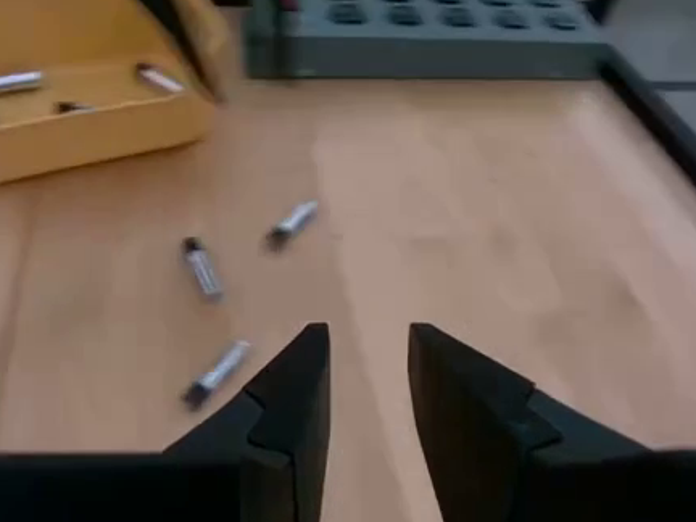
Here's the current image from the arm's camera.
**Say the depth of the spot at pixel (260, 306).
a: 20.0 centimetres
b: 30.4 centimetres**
b: 30.4 centimetres

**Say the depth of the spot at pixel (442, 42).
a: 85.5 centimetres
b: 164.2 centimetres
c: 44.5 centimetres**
c: 44.5 centimetres

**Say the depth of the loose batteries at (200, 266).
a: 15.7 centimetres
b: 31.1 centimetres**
b: 31.1 centimetres

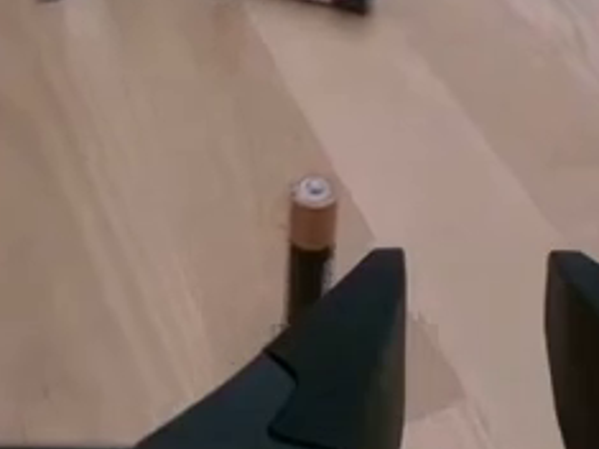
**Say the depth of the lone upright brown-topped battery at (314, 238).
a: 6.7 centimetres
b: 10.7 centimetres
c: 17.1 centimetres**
c: 17.1 centimetres

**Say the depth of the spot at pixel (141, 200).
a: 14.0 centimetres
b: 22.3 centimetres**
b: 22.3 centimetres

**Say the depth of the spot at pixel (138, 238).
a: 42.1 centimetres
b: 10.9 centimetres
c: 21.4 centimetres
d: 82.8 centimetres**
c: 21.4 centimetres

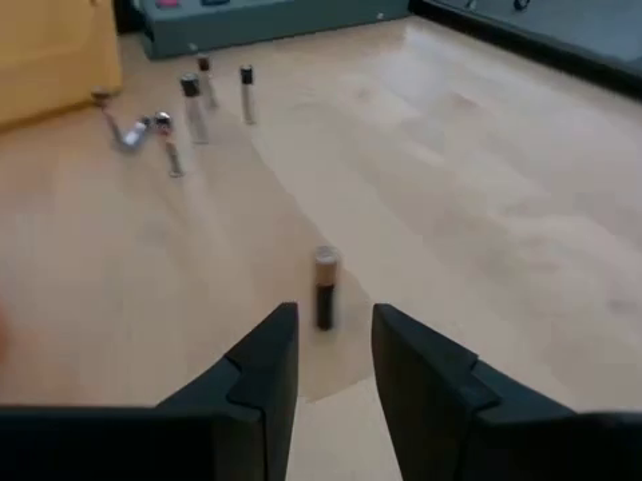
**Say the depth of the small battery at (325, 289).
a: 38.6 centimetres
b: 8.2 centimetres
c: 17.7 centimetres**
c: 17.7 centimetres

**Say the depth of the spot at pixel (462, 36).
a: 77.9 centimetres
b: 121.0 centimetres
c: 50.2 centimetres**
c: 50.2 centimetres

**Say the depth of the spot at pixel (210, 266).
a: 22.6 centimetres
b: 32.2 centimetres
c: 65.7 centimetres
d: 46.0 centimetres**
a: 22.6 centimetres

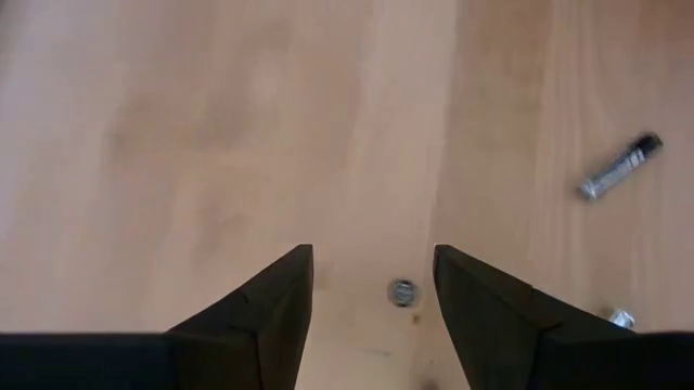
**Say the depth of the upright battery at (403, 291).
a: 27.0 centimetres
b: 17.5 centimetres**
b: 17.5 centimetres

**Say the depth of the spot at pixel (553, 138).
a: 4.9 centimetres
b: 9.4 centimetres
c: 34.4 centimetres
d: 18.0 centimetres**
d: 18.0 centimetres

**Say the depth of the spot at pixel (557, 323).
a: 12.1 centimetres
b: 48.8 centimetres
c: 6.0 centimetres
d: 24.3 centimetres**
c: 6.0 centimetres

